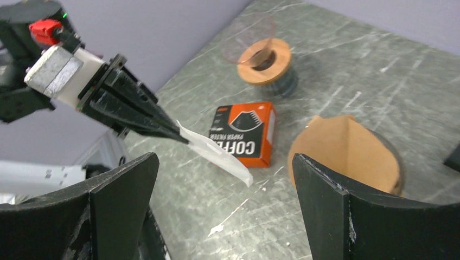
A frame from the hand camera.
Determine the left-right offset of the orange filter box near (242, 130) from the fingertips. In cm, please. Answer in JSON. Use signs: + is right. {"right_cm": 2.2}
